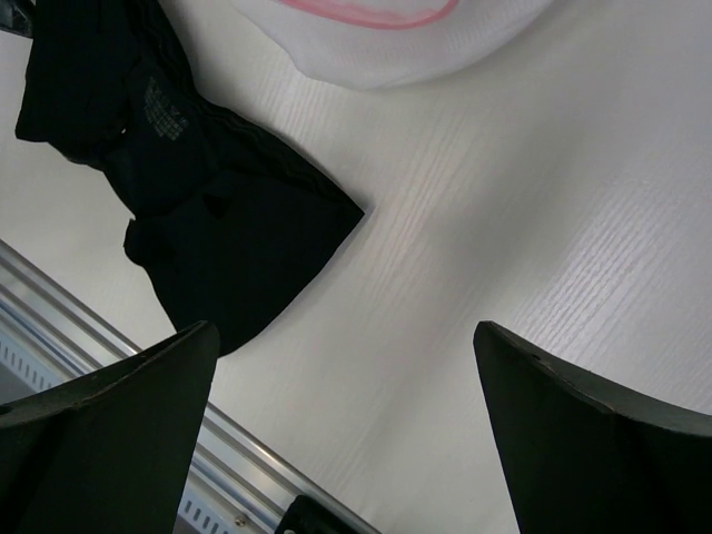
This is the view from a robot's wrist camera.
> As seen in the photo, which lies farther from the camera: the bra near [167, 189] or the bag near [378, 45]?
the bra
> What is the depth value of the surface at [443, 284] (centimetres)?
26.2cm
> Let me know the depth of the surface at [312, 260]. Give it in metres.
0.278m
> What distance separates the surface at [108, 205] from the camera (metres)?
0.350m
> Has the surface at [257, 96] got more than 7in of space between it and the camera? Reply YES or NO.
YES
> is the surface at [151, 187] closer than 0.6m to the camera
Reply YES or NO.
YES
